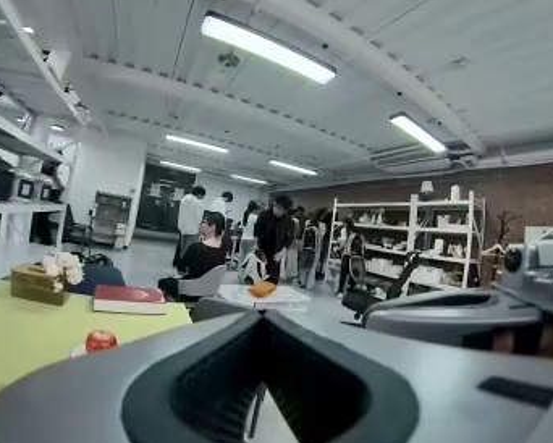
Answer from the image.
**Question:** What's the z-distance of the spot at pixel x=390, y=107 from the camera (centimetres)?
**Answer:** 282.7 centimetres.

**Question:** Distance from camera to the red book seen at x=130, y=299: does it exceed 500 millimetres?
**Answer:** Yes.

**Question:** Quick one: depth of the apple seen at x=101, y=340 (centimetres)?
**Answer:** 47.5 centimetres.

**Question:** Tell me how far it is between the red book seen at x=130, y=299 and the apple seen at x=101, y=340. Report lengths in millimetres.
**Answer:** 358 millimetres.

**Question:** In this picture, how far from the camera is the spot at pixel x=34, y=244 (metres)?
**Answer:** 1.660 metres.

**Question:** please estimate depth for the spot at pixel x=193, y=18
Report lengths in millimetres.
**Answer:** 1664 millimetres.

